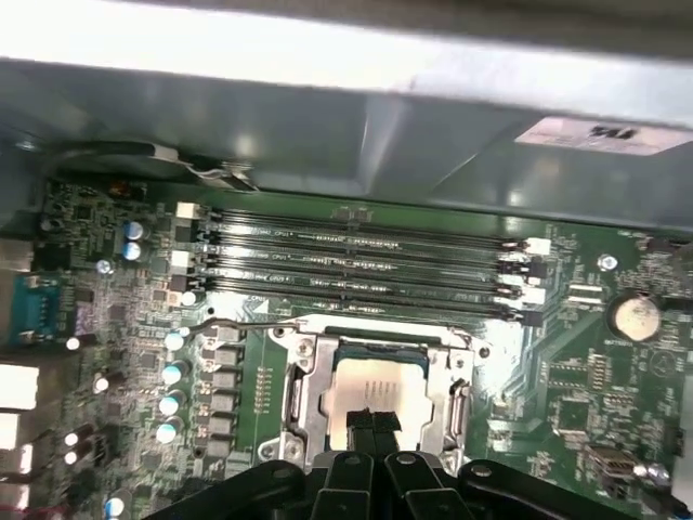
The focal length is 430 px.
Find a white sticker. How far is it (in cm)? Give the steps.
Location: (598, 135)
Edge pixels: (529, 129), (680, 144)
Size in pixels = √((680 - 529)² + (144 - 129)²) = 152 px
True size ≈ 3.0 cm
Depth = focal length × true size / size in pixels = 430 × 3.0 / 152 = 8.5 cm
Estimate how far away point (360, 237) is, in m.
0.20
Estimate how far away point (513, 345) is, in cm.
20.0
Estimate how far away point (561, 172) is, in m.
0.12
